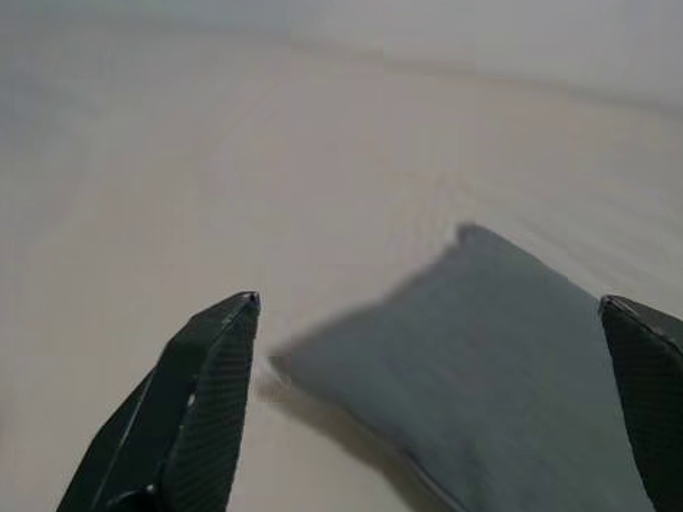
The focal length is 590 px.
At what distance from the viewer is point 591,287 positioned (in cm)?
66.1

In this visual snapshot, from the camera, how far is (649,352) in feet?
0.299

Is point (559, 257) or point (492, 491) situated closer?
point (492, 491)

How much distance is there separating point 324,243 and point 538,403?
294 millimetres

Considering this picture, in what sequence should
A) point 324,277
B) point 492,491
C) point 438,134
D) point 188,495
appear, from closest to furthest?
point 188,495
point 492,491
point 324,277
point 438,134

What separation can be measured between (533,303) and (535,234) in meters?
0.268

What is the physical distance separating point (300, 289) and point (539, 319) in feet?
0.751

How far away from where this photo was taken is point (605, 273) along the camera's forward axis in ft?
2.260

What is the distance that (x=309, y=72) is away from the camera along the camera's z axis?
2.955 ft

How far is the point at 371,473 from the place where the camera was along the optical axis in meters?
0.451

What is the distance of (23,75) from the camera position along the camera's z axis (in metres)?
0.826

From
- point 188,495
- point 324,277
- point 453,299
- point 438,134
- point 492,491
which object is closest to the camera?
point 188,495

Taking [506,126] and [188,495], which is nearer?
[188,495]

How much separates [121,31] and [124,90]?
0.170 meters

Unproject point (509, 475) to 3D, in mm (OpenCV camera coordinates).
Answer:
(109, 142, 377)

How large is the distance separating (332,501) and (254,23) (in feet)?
2.597

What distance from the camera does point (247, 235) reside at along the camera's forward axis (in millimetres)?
618

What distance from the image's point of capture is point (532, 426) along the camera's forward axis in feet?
1.291

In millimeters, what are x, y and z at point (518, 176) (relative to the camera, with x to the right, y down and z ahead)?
(245, -110, 794)

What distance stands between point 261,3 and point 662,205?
696mm

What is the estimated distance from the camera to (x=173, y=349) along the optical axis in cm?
8.9

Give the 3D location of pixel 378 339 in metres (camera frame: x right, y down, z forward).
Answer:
(0.027, 0.061, 0.431)

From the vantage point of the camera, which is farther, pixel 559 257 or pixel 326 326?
pixel 559 257
